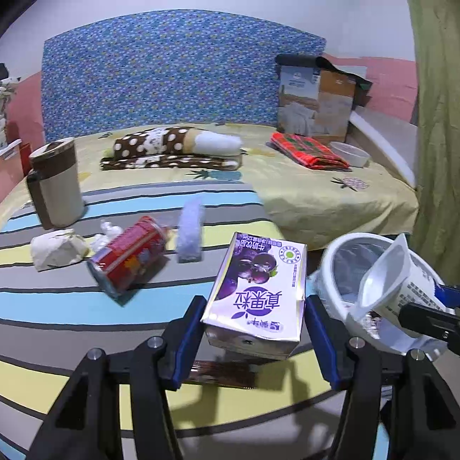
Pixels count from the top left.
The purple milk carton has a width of 2.0 inches.
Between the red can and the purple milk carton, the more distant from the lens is the red can.
